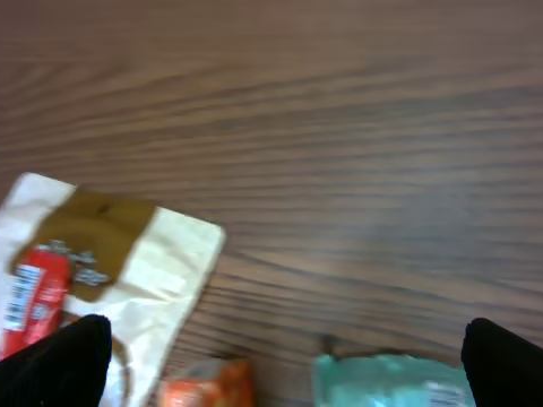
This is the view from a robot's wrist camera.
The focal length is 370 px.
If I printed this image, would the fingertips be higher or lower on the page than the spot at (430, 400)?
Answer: higher
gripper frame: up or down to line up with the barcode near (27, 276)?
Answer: down
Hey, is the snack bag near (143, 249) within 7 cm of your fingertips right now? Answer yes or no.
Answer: no
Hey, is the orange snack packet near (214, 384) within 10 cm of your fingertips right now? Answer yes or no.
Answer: yes
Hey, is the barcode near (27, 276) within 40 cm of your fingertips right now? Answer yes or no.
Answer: yes
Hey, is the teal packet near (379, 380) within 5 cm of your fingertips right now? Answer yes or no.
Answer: no
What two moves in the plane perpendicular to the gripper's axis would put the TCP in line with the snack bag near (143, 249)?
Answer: 8.3 cm to the left; 3.9 cm down
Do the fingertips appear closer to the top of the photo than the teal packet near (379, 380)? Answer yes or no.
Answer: yes
